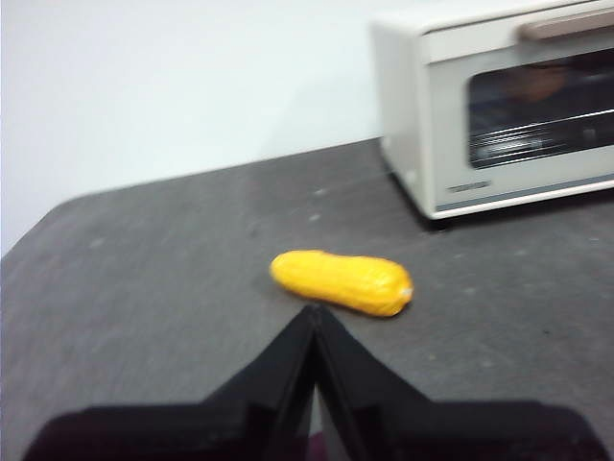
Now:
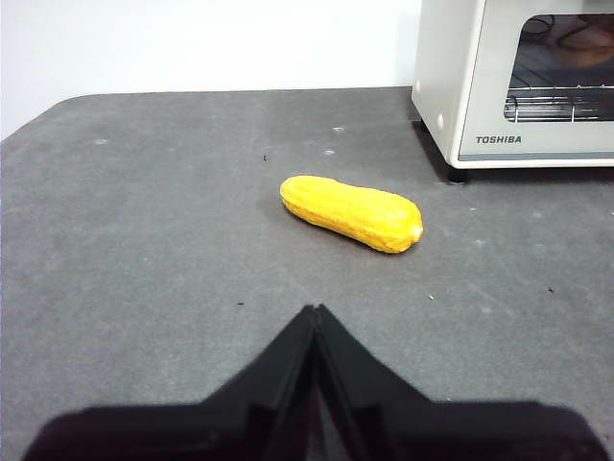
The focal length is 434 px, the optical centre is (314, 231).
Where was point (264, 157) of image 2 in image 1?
[253, 234]
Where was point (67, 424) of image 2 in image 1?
on the gripper
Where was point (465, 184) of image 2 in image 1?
[447, 231]
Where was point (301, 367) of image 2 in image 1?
on the gripper
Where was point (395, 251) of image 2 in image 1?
[389, 314]
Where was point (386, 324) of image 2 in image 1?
hidden
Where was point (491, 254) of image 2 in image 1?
[483, 302]
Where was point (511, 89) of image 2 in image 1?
[472, 137]
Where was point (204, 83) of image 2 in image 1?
[189, 166]
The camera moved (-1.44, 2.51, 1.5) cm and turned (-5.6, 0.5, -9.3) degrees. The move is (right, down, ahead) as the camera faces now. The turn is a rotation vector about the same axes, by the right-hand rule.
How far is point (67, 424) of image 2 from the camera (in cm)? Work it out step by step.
Same point in image 1: it moves with the camera, so can't triangulate
Estimated depth: about 5.5 cm
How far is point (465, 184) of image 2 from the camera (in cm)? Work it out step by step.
Same point in image 1: (447, 231)
Lens distortion: small
With the camera's turn undone = (447, 231) rotated by (5.6, -0.5, 9.3) degrees = (445, 210)
Shift in y = 210 - 184 = 26 px
Pixels from centre = 210 - 231 = -21 px
Depth = (focal length * move down - pixels from centre * move ahead) / shift = (434 * 2.51 - (-21) * 1.5) / 26 = (1089.34 - (-31.5)) / 26 = 1120.84 / 26 = 43.1 cm
